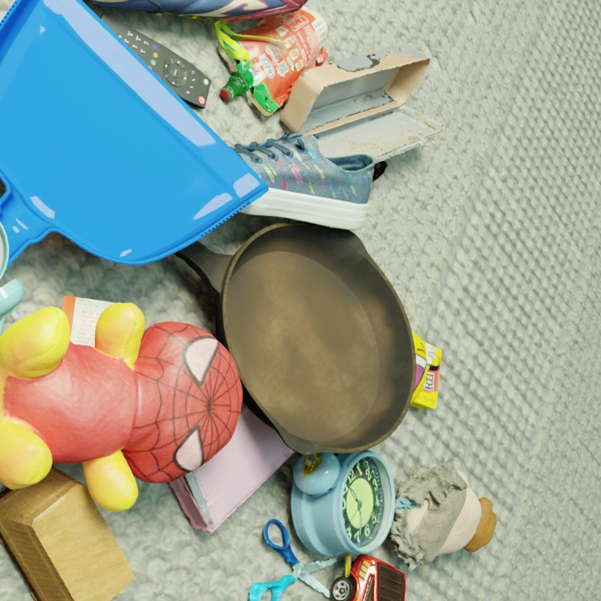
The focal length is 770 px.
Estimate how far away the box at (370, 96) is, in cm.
85.4
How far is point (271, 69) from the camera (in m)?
0.78
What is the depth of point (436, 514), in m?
0.84
